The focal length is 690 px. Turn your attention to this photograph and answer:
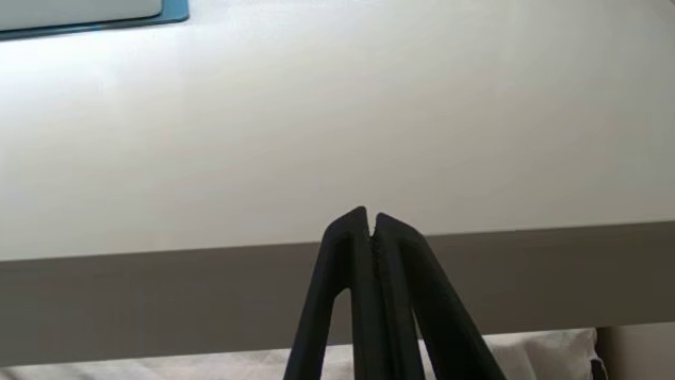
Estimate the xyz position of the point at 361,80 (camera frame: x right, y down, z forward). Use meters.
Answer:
(0.016, -0.079, 0.529)

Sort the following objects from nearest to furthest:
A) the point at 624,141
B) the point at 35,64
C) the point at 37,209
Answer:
1. the point at 37,209
2. the point at 624,141
3. the point at 35,64

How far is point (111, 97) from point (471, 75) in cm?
26.4

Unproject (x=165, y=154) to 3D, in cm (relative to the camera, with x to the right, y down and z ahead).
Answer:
(-11.2, -2.2, 45.4)

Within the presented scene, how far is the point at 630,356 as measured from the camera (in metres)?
0.701

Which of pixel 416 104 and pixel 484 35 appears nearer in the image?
pixel 416 104

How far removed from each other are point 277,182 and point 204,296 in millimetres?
82

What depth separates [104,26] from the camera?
23.45 inches

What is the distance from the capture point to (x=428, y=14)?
0.615 m

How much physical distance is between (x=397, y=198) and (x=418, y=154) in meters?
0.048

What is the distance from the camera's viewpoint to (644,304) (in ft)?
1.483

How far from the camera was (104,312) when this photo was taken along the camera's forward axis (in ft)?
1.329

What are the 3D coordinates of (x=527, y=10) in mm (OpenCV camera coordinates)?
(160, -151, 621)

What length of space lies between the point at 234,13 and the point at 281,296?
305 millimetres

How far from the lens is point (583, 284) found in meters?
0.433

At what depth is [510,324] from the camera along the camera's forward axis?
448 mm

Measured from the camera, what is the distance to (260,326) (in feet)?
1.387

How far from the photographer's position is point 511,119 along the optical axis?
487 millimetres

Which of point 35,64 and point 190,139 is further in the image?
point 35,64

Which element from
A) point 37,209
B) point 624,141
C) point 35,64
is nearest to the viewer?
point 37,209

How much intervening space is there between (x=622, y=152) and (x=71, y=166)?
35.1cm

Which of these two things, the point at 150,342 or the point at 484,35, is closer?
the point at 150,342

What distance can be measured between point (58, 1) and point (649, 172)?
18.25 inches
